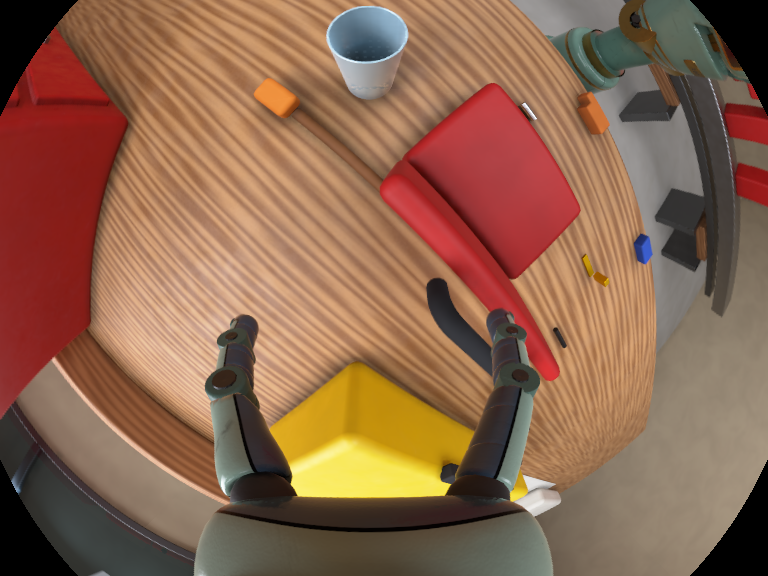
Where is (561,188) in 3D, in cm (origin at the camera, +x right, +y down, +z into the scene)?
(23.4, -13.1, 25.8)

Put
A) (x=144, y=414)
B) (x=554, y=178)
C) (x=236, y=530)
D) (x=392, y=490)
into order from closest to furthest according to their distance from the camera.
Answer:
(x=236, y=530), (x=554, y=178), (x=392, y=490), (x=144, y=414)

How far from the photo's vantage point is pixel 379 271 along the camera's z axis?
0.38 meters

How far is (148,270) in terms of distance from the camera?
0.35m

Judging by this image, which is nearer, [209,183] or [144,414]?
[209,183]

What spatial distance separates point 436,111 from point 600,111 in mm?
295

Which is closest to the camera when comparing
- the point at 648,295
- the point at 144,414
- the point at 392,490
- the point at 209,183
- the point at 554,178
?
the point at 554,178

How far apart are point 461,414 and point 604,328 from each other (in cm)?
41.8

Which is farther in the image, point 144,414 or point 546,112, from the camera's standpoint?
point 144,414

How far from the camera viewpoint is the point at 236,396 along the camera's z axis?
49mm

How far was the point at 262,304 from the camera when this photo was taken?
0.39 m

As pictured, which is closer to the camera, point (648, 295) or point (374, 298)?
point (374, 298)

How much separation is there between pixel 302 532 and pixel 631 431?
2.00 m

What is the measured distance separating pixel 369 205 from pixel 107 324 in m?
0.81

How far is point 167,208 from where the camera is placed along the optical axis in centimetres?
31.0

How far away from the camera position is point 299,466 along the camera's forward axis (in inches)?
12.57

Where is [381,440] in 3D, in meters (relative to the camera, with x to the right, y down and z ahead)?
(-0.004, 0.215, 0.313)

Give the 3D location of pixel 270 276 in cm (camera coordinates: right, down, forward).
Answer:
(-17.9, -1.8, 37.2)

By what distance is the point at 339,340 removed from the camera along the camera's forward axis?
16.73 inches

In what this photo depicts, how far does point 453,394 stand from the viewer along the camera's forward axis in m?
0.50

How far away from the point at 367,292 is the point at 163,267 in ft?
1.31

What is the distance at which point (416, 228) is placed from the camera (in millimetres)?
128

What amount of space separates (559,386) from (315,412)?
1.962ft
